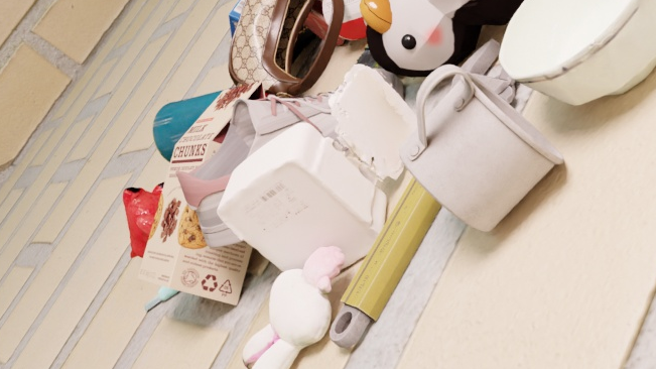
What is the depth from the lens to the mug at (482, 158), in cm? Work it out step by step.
Edges: (425, 79), (533, 188)
Actual size across the line of sight ≈ 9.7 cm
Size in pixels = √((533 - 425)² + (188 - 79)²) = 153 px
Focal length ≈ 920 px
Depth = focal length · actual size / size in pixels = 920 · 9.7 / 153 = 58.3 cm
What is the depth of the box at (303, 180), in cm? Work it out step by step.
Edges: (252, 248), (414, 112)
Actual size across the line of sight ≈ 16.9 cm
Size in pixels = √((414 - 252)² + (248 - 112)²) = 212 px
Depth = focal length · actual size / size in pixels = 920 · 16.9 / 212 = 73.3 cm
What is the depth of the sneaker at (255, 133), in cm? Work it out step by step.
Edges: (188, 203), (342, 87)
Actual size across the line of sight ≈ 17.1 cm
Size in pixels = √((342 - 188)² + (203 - 87)²) = 193 px
Depth = focal length · actual size / size in pixels = 920 · 17.1 / 193 = 81.5 cm
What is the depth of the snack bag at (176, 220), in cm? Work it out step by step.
Edges: (233, 85), (221, 302)
Actual size across the line of sight ≈ 20.9 cm
Size in pixels = √((233 - 221)² + (302 - 85)²) = 217 px
Depth = focal length · actual size / size in pixels = 920 · 20.9 / 217 = 88.6 cm
